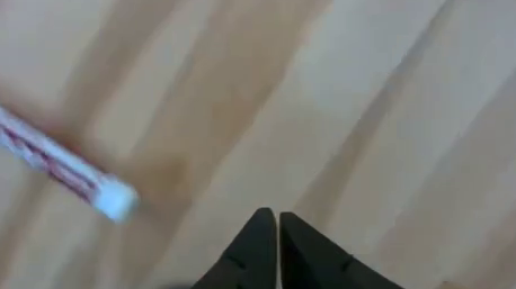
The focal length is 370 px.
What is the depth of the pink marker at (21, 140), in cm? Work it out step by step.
Real size: about 1.4 cm
Edge pixels: (14, 152), (31, 126)
Size in pixels = sqrt((31 - 14)^2 + (152 - 126)^2) = 31 px
Depth = focal length * real size / size in pixels = 370 * 1.4 / 31 = 16.7 cm
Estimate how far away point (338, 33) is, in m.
0.166
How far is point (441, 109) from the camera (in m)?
0.171
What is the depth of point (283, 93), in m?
0.174
